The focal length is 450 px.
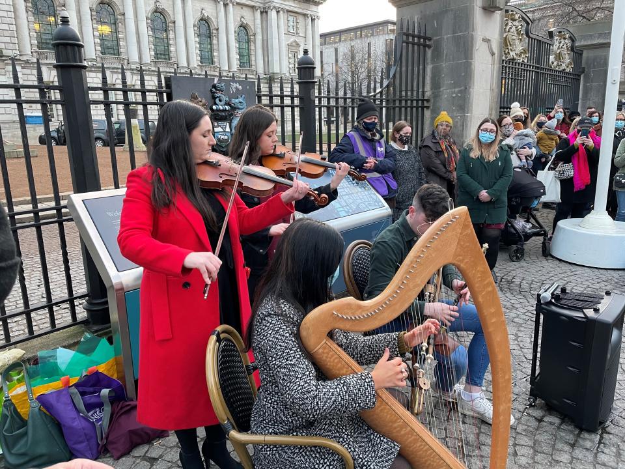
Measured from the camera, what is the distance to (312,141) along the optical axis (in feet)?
17.1

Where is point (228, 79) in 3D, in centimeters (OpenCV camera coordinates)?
(-76, -140, 404)

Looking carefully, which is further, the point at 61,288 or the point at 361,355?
the point at 61,288

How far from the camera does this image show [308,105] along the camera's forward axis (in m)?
5.02

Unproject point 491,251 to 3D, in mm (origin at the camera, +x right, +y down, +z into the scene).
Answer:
(1971, 190, 4906)

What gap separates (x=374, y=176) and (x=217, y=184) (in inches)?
121

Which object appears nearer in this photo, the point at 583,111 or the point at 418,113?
the point at 418,113

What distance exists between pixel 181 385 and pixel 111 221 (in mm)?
1346

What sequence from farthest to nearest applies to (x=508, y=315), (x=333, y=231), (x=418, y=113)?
(x=418, y=113)
(x=508, y=315)
(x=333, y=231)

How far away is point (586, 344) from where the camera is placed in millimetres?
2529

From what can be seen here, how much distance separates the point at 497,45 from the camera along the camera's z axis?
7.56 metres

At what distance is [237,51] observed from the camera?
49.9 m

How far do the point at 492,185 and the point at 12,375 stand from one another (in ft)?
15.4

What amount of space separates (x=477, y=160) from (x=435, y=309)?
3622 millimetres

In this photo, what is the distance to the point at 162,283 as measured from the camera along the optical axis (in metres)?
1.90

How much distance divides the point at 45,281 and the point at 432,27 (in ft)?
22.2

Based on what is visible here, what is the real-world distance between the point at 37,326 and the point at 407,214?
3873 mm

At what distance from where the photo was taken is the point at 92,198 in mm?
2887

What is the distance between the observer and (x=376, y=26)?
5169 cm

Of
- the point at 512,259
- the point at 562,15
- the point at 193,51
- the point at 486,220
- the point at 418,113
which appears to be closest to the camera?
the point at 486,220

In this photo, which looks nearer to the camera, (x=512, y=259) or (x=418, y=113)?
(x=512, y=259)

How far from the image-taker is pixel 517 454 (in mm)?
2439

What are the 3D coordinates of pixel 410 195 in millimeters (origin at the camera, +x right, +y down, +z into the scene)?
(1175, -465, 5355)
